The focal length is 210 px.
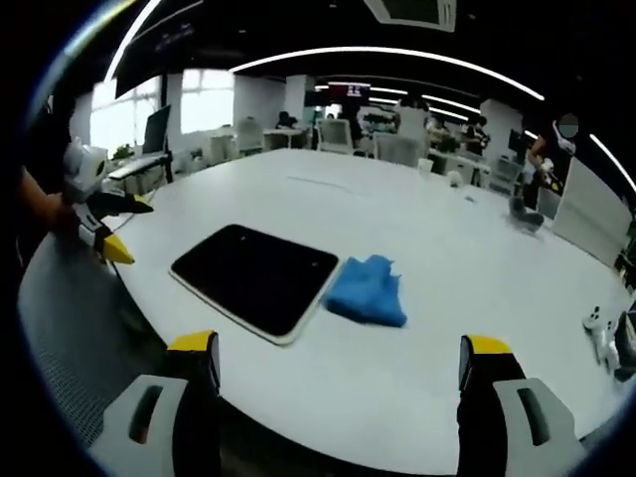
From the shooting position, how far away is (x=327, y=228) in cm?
39.6

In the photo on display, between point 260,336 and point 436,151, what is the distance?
320.5 centimetres

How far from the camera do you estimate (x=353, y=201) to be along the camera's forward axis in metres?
0.525

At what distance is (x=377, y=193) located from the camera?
23.48 inches

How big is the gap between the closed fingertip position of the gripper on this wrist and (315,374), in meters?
0.081

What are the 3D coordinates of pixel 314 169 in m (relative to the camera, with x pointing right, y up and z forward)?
(-0.059, 0.287, 0.784)

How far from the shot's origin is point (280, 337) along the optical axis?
191 mm

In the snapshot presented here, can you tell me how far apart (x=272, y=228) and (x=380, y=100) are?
6258 millimetres

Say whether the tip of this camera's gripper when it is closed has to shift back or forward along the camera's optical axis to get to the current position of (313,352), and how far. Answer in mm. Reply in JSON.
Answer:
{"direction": "forward", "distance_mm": 59}

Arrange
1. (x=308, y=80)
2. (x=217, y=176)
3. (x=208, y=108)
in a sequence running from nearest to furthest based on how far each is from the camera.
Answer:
(x=217, y=176)
(x=208, y=108)
(x=308, y=80)

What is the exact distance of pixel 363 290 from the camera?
9.10 inches

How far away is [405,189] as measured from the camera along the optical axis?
26.33 inches

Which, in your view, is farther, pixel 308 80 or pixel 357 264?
pixel 308 80

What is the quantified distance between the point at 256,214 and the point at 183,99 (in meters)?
5.237

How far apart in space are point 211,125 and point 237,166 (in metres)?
4.857

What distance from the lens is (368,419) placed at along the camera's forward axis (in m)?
0.128

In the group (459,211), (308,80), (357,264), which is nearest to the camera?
(357,264)

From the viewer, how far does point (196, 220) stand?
0.392 metres

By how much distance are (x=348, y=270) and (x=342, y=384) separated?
14.8 cm

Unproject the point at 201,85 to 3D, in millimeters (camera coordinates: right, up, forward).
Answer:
(-3130, 3817, 3271)

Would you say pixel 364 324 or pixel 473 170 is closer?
pixel 364 324

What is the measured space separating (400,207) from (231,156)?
457.3 cm

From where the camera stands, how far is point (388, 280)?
25.0 cm

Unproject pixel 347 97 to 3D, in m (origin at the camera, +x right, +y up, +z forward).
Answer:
(0.264, 2.165, 2.580)

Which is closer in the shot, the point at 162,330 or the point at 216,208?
the point at 162,330

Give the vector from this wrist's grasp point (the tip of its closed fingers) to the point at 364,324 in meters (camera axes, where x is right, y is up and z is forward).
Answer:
(0.027, -0.036, 0.091)

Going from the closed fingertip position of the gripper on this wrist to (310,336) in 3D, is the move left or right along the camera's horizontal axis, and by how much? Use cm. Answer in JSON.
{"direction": "left", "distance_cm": 3.1}
